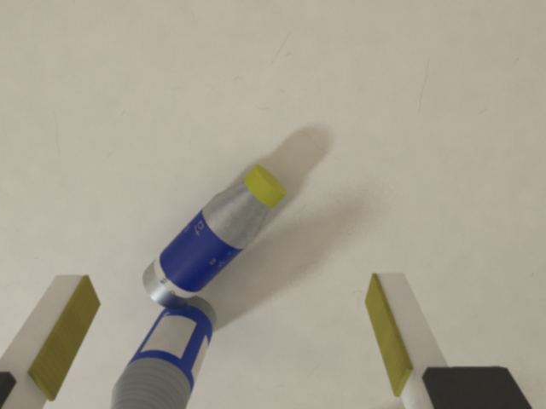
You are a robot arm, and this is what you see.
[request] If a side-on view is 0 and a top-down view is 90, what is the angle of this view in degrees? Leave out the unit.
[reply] 72
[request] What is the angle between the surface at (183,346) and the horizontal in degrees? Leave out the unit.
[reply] 90
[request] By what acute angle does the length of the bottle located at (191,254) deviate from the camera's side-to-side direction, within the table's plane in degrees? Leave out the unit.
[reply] 46
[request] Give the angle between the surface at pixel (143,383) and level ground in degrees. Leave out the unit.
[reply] 66
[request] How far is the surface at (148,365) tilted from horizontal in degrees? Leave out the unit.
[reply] 90
